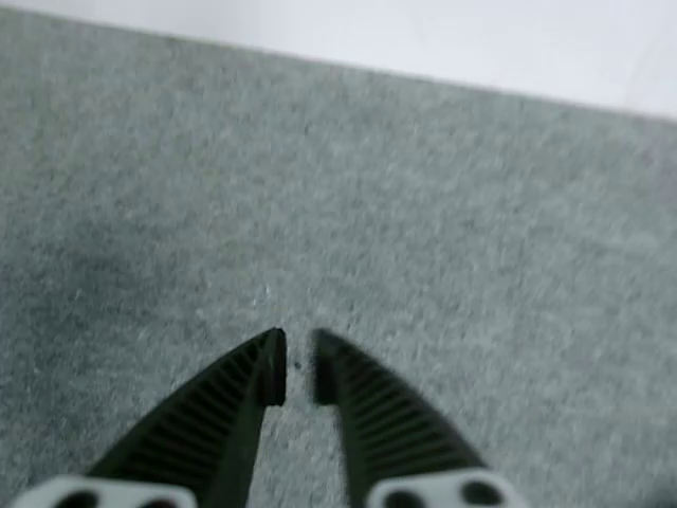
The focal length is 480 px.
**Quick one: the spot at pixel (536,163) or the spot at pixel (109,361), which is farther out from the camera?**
spot at pixel (536,163)

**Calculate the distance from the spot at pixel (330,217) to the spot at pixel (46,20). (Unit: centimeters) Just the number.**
38.3

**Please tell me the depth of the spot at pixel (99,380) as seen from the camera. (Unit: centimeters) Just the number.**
33.9

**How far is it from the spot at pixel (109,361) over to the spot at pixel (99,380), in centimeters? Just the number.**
1.4

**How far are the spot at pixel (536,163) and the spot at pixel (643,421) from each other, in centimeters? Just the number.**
22.2

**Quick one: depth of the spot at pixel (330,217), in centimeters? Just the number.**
40.0

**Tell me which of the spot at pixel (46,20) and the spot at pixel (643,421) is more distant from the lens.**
spot at pixel (46,20)

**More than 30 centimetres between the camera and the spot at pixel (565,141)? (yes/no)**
yes

